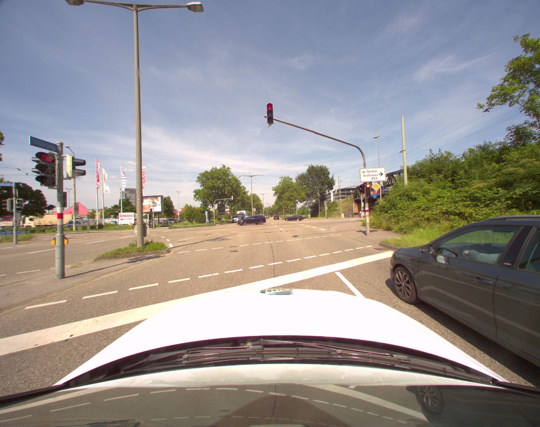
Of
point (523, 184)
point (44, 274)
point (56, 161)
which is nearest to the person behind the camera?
point (56, 161)

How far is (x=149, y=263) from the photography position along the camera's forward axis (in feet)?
21.4

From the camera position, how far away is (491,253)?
211 cm

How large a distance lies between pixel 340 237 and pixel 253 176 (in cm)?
3465

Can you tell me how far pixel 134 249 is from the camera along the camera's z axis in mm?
7856

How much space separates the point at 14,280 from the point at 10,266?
11.0ft

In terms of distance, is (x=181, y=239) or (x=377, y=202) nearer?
(x=181, y=239)

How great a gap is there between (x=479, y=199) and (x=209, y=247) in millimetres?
13103

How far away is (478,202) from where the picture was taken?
9328mm

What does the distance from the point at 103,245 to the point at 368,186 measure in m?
52.1

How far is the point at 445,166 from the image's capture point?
17.3m

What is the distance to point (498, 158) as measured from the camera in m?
13.9

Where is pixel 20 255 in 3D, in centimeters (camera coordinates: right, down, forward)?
(-1217, 203, 973)

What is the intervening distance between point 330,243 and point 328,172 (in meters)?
59.8

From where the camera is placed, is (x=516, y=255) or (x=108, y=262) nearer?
(x=516, y=255)

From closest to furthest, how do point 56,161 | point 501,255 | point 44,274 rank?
1. point 501,255
2. point 56,161
3. point 44,274

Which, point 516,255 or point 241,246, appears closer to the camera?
point 516,255

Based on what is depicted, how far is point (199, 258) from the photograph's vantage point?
23.0 feet

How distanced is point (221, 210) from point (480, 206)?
49048 mm

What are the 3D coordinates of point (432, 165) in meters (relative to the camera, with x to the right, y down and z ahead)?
(14.40, -4.16, 18.34)

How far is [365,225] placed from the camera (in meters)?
18.9

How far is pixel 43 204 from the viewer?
37.1m

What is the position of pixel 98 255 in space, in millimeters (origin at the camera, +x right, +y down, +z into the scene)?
(-7383, 1783, 8492)
